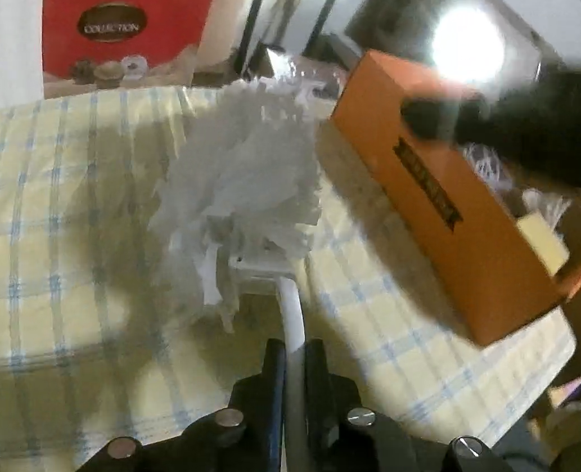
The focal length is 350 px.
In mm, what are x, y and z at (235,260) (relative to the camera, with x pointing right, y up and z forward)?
(-22, -10, 140)

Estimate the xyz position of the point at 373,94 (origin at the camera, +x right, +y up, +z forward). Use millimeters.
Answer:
(79, 137, 309)

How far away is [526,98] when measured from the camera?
0.335 ft

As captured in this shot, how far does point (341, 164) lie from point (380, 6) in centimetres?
93.9

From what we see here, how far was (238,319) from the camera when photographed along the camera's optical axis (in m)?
0.197

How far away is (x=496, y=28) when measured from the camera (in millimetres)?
823

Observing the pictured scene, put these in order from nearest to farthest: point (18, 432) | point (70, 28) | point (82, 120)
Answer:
1. point (18, 432)
2. point (82, 120)
3. point (70, 28)

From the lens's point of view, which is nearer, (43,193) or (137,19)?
(43,193)

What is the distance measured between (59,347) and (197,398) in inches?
3.19

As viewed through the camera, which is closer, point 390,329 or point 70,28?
point 390,329

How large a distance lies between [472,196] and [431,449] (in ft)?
0.706

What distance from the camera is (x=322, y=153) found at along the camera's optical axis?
326 mm

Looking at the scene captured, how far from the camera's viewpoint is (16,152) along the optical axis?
209mm

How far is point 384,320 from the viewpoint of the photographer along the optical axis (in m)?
0.233

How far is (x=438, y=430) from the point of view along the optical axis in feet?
0.624

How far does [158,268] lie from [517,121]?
0.664ft

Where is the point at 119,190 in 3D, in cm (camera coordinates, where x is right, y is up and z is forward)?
(-12.0, 3.4, 22.3)

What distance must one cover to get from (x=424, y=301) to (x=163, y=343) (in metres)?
0.195

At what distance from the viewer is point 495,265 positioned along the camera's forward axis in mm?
227

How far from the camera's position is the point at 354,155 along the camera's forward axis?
344 mm

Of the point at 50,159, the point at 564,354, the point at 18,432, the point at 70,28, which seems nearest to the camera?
the point at 18,432

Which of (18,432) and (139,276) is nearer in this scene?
(18,432)

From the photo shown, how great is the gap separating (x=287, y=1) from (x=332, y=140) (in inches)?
33.39
